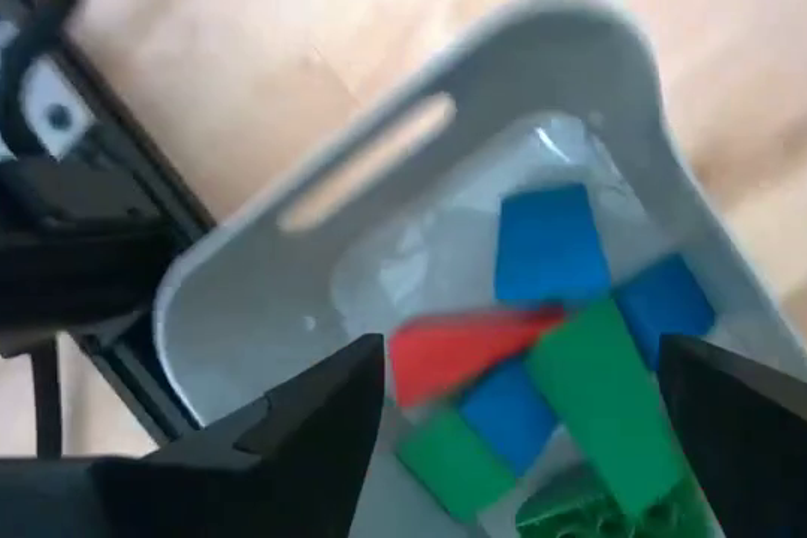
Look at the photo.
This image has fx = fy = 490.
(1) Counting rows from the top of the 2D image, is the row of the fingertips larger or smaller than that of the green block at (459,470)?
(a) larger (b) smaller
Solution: b
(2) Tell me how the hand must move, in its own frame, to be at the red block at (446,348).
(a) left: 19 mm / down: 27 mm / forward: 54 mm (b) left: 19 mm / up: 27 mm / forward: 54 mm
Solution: a
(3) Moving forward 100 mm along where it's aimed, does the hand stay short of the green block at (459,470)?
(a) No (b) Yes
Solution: a
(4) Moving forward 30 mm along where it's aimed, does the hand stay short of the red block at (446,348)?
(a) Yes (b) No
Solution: a
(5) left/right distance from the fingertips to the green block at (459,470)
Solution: Left: 15 mm
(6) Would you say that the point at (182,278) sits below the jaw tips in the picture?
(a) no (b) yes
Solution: a
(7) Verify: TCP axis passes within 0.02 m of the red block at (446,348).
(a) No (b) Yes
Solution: a
